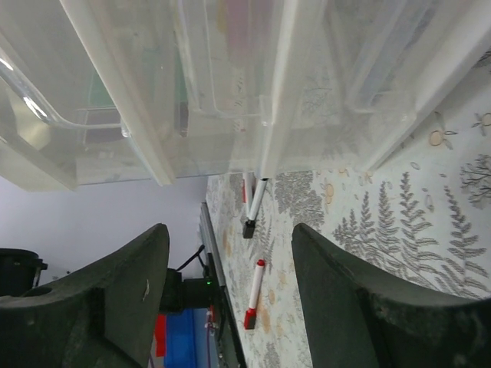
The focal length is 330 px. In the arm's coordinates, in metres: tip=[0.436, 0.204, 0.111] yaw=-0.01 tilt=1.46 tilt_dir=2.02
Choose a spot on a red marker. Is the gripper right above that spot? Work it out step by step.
Red marker: at (249, 316)
Where the gripper would land: (427, 232)
Error right in the image: about -0.304 m
Error up in the image: about -0.083 m
Image right, in the arm's axes = (cos(yaw), sin(yaw)) = (cos(-0.01), sin(-0.01)) = (1.000, -0.010)
Image up, in the arm's axes = (-sin(yaw), cos(yaw)) = (0.010, 1.000)
Move = error right * image right + error up * image up = -0.304 * (1.000, -0.010) + (-0.083) * (0.010, 1.000) = (-0.305, -0.080) m
New position = tip + move = (0.436, 0.204) + (-0.305, -0.080) = (0.131, 0.124) m
Distance to move = sqrt((-0.305)^2 + (-0.080)^2) = 0.315 m
Lined up (within 0.02 m)? 0.315 >= 0.02, so no
